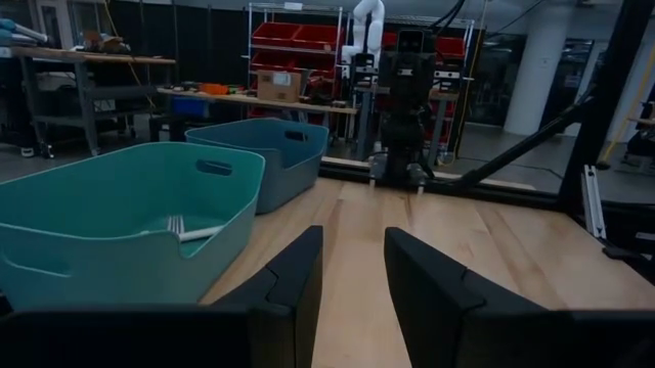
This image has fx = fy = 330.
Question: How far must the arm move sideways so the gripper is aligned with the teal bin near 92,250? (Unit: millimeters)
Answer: Left 179 millimeters.

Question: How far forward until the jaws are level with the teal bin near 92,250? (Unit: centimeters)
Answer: 11 centimeters.

